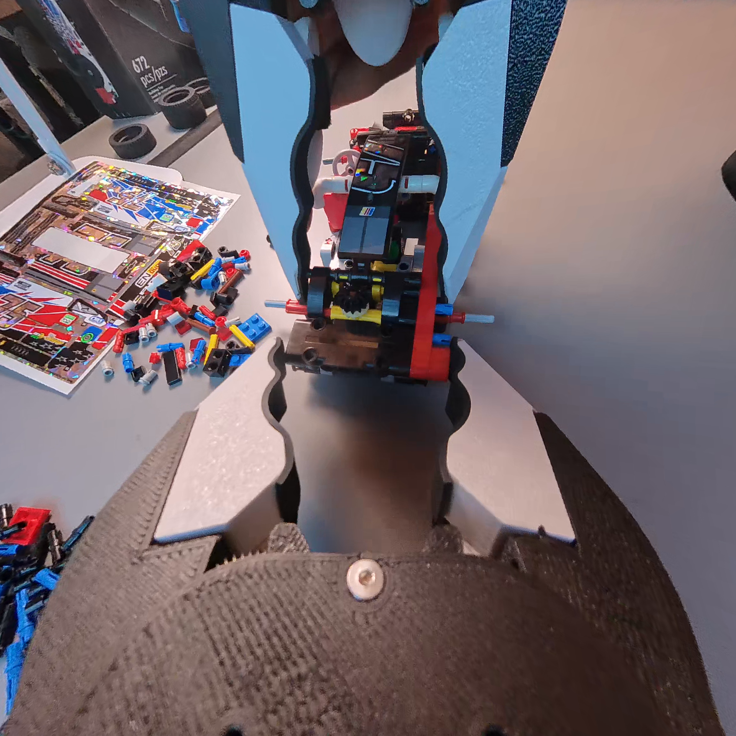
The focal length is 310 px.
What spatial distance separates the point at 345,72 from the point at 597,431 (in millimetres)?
196

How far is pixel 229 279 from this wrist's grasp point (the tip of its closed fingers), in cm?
13.1

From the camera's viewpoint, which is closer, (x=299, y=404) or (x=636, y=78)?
(x=299, y=404)

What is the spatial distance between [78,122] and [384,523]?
2.330 metres

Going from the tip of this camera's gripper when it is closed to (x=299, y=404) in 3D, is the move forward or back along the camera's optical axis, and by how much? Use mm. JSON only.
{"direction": "forward", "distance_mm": 24}

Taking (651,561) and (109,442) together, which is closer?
(651,561)

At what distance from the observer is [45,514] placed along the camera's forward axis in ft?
0.523

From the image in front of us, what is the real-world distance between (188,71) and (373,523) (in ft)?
1.747

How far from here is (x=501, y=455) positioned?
77mm

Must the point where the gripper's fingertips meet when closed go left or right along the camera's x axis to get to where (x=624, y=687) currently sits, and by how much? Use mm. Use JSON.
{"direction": "right", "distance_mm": 33}

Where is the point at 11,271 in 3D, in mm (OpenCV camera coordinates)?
(-281, -76, 243)

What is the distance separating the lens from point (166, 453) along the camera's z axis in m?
0.076

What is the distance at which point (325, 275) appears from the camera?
5.70 inches

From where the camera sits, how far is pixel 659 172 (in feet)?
0.745

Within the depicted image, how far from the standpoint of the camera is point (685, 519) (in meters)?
0.131

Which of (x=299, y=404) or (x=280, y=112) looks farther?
(x=299, y=404)

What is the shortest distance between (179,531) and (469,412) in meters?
0.076

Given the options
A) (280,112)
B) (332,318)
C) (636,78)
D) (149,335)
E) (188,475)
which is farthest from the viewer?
(636,78)

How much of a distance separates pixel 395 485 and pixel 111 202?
1.128 feet

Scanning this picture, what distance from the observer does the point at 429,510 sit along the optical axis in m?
0.144

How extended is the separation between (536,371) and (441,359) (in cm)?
7.3

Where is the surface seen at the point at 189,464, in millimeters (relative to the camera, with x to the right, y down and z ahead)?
(-43, 23, 74)

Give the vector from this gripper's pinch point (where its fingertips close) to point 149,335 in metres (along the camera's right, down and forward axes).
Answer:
(-0.147, -0.007, 0.055)

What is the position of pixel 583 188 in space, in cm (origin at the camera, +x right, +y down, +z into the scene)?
(16.0, -13.3, 22.9)

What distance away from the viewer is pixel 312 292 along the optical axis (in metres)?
0.144

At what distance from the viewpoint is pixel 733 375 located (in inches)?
6.12

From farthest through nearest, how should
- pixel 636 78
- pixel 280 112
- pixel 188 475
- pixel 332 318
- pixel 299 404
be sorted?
1. pixel 636 78
2. pixel 299 404
3. pixel 332 318
4. pixel 280 112
5. pixel 188 475
